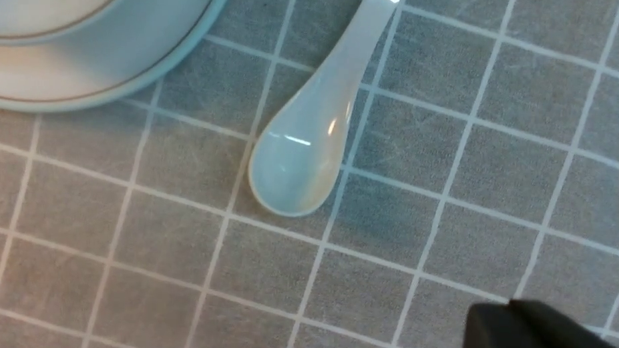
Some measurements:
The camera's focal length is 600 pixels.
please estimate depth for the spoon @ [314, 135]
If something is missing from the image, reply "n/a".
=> Estimated at 27.5 cm.
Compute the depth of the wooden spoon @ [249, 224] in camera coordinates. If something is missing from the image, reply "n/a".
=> n/a
